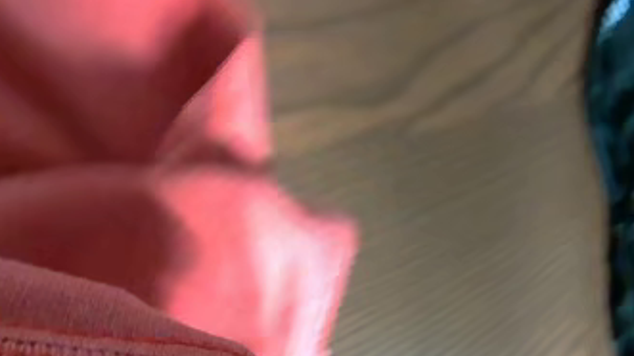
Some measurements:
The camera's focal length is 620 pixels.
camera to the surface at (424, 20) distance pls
29.8 cm
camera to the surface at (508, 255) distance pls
34.4 cm
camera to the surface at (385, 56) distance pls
27.9 cm
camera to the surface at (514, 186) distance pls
35.0 cm
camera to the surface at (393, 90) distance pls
28.1 cm
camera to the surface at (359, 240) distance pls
26.4 cm
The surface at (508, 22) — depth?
34.8 cm
